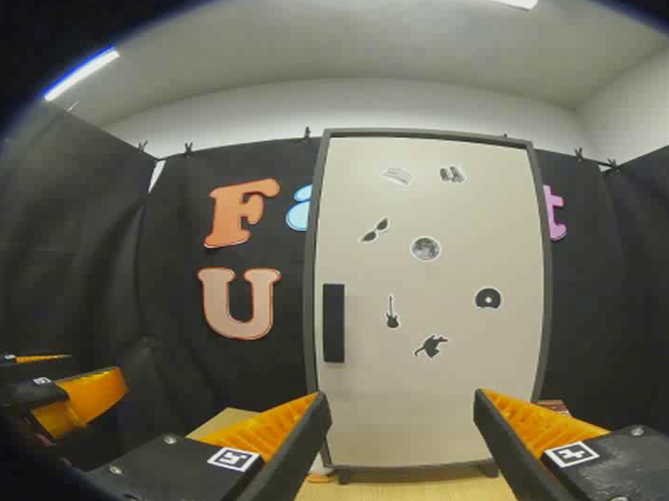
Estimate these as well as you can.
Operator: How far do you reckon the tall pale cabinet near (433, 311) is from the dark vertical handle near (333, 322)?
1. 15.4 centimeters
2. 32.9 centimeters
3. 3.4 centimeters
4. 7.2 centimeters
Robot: 1
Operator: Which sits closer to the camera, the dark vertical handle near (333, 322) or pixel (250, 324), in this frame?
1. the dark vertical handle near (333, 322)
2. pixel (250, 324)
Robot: 1
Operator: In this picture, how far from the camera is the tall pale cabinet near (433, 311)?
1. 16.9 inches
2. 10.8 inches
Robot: 1
